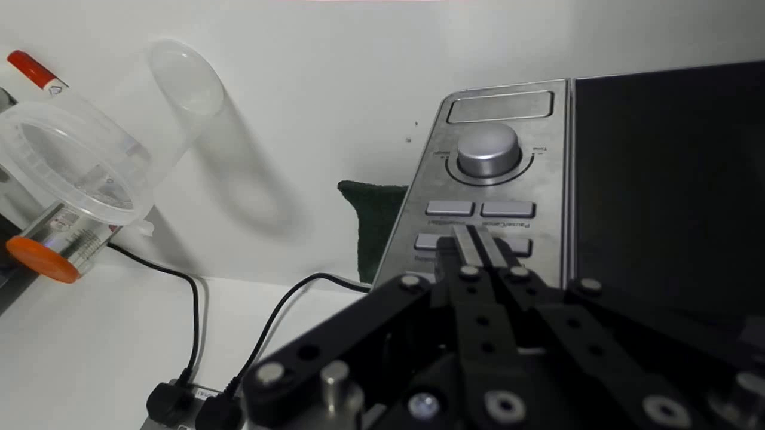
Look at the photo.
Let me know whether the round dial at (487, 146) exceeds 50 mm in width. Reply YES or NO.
NO.
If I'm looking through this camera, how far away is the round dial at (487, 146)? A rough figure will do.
The depth is 206 mm.
